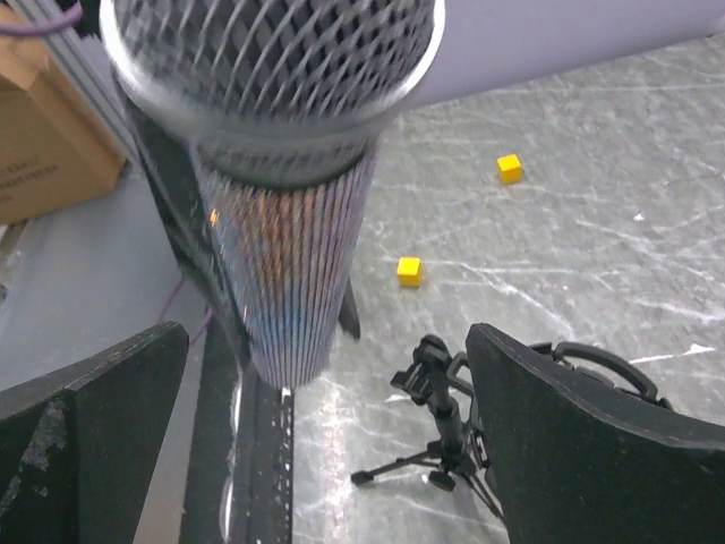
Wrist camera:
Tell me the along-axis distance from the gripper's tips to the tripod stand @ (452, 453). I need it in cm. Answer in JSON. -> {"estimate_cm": 6.1}
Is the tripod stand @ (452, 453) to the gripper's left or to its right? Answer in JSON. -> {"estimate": "right"}
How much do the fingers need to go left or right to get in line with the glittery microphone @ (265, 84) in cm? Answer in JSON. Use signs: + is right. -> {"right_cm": -0.5}
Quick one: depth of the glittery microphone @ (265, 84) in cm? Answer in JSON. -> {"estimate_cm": 6.6}
